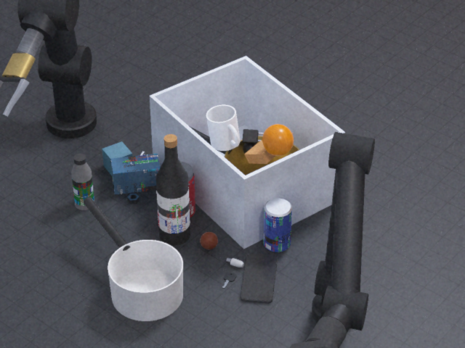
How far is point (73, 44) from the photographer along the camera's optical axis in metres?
3.035

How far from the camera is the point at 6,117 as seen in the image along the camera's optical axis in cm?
326.1

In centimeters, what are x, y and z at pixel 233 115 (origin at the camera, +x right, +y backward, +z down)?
(0.3, -294.1, -14.5)

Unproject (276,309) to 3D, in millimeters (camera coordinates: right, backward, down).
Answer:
(100, -2706, 310)

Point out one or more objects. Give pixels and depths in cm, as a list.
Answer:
- bottle (81, 181): 290.8 cm
- box (134, 173): 298.0 cm

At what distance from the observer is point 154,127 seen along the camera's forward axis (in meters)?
3.016

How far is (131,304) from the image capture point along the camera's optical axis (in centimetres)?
265.1

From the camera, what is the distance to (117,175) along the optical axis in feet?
9.756

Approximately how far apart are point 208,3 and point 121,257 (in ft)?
4.017

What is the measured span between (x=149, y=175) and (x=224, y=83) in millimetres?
320

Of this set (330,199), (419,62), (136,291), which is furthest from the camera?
(419,62)

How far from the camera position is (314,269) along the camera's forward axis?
2.807 meters

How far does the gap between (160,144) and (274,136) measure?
33.7cm

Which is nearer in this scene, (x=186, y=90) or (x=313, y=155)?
(x=313, y=155)

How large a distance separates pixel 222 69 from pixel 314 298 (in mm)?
699

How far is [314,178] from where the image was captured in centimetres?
288.2

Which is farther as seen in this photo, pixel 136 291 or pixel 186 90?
pixel 186 90

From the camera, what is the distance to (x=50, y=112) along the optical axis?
3221 millimetres
